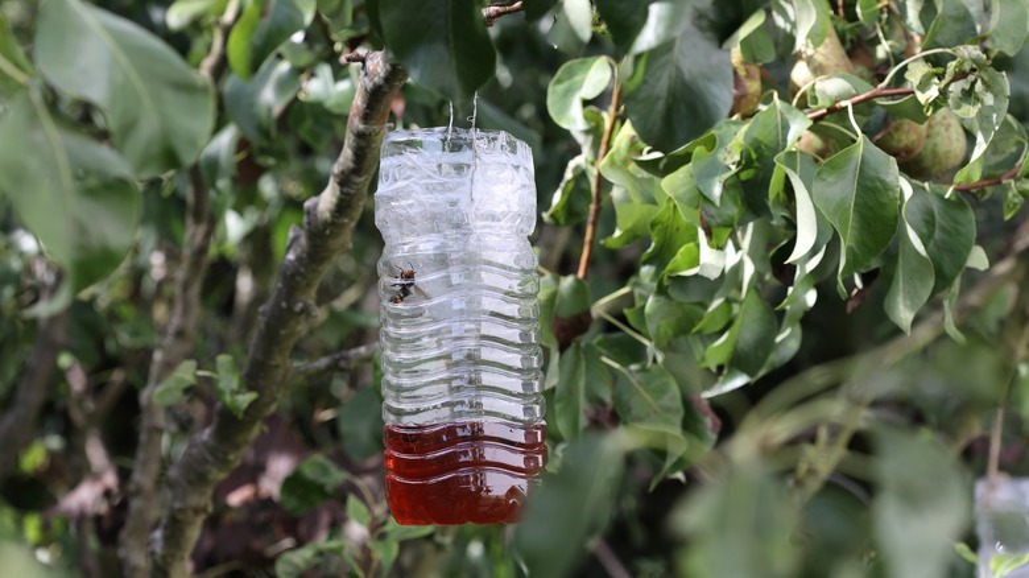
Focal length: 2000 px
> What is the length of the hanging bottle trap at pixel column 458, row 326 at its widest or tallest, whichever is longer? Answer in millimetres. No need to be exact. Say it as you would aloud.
two hundred seventeen millimetres
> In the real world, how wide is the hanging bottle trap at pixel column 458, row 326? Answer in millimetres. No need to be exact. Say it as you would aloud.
eighty-six millimetres
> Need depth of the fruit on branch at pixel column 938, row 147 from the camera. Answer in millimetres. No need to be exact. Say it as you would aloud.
one thousand one hundred twenty-seven millimetres
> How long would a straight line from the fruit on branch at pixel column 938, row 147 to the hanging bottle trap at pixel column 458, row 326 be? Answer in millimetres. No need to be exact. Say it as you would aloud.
two hundred eighty-eight millimetres
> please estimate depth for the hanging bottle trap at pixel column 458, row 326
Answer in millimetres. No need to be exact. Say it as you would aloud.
one thousand one hundred twenty-three millimetres
